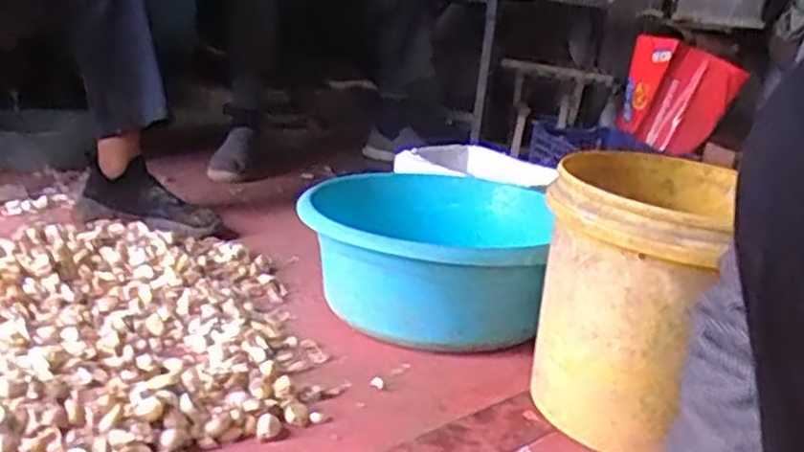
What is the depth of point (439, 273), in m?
0.98
